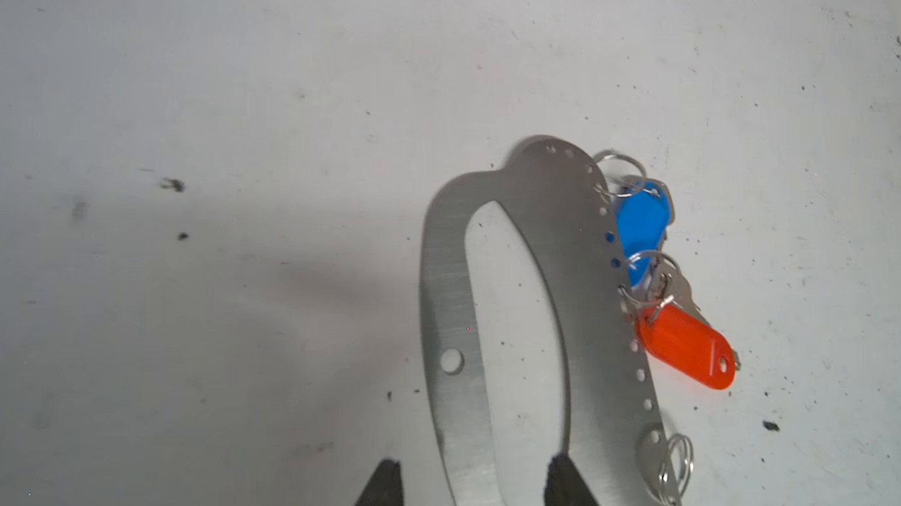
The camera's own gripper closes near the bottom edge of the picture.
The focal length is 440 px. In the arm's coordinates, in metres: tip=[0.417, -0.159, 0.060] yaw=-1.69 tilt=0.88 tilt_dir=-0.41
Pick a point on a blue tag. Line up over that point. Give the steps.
Blue tag: at (646, 215)
Going straight down, the gripper lands at: (419, 457)
Error right in the picture ≈ 0.096 m
Error up in the picture ≈ 0.085 m
Picture right, in the arm's axes = (cos(yaw), sin(yaw)) = (cos(-1.69), sin(-1.69)) = (-0.119, -0.993)
Picture up, in the arm's axes = (-sin(yaw), cos(yaw)) = (0.993, -0.119)
Move = error right * picture right + error up * picture up = 0.096 * (-0.119, -0.993) + 0.085 * (0.993, -0.119) = (0.073, -0.105) m
New position = tip + move = (0.417, -0.159) + (0.073, -0.105) = (0.490, -0.264) m
Length of the move = sqrt(0.073^2 + (-0.105)^2) = 0.128 m
Lined up already (within 0.02 m)? 0.128 >= 0.02, so no
